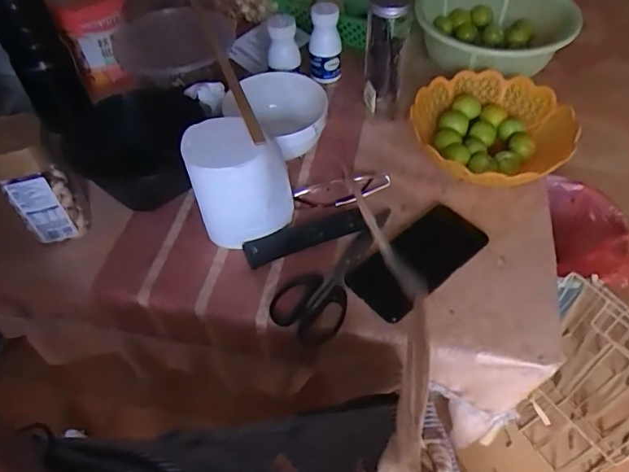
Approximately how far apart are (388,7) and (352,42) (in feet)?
0.81

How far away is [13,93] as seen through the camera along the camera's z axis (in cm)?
86.2

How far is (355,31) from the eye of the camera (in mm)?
805

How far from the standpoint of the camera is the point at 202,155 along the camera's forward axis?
1.627 ft

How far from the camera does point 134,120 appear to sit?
0.66m

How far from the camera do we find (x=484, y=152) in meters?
0.62

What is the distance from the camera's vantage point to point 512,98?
27.32 inches

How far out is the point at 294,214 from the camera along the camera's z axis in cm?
60.7

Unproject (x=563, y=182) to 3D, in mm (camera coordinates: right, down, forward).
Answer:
(458, -98, 927)

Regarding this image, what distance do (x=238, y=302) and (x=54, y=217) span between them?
23.0cm

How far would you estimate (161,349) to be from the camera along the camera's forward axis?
25.10 inches

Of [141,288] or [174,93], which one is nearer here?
[141,288]

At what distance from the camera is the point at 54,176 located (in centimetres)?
54.6

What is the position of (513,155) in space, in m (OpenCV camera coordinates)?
(0.247, -0.100, 0.625)

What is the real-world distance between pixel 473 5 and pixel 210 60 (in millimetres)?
473

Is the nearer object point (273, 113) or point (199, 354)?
point (199, 354)

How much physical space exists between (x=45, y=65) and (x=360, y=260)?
48.0cm

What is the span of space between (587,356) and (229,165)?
66.7cm

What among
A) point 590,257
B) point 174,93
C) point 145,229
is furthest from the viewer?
point 590,257

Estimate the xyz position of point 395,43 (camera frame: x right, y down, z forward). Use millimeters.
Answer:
(105, -248, 648)

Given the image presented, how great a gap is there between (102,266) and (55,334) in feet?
0.48

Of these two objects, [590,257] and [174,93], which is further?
[590,257]

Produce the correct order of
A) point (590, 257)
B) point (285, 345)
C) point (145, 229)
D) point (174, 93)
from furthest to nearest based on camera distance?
point (590, 257) > point (174, 93) > point (145, 229) > point (285, 345)
